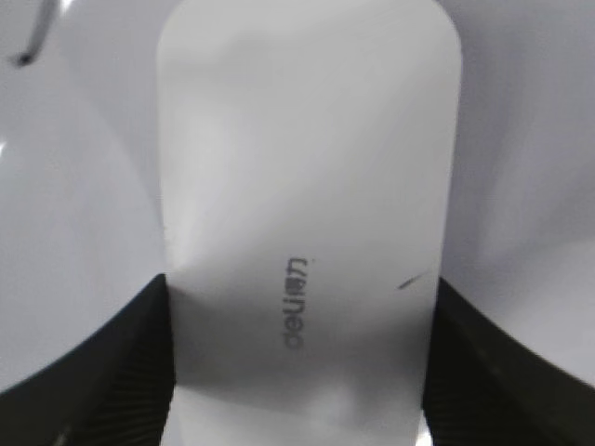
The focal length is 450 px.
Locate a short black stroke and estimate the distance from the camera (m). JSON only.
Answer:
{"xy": [32, 41], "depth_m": 0.124}

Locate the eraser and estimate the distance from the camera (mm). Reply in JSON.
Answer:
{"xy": [307, 186], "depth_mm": 92}

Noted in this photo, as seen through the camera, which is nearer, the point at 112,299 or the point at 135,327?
the point at 135,327

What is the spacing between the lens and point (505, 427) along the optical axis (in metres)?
0.072

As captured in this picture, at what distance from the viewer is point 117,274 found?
14.8 cm

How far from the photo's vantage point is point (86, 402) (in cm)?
6.8

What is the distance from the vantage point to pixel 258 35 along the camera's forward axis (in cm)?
8.7

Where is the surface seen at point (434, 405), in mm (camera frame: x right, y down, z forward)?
(29, 44, 100)

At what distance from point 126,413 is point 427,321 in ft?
0.205

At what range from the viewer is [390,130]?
89 millimetres

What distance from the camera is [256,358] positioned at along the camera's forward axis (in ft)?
0.341

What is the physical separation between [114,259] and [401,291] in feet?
0.310

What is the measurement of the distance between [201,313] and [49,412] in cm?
4.0

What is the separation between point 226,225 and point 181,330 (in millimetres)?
29

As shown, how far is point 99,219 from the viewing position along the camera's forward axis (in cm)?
14.1

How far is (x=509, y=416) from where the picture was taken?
71 millimetres

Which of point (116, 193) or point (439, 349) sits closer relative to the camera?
point (439, 349)

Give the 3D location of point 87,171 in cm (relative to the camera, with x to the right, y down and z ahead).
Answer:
(-6.3, -1.0, 13.6)

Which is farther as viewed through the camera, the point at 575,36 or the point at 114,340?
the point at 575,36
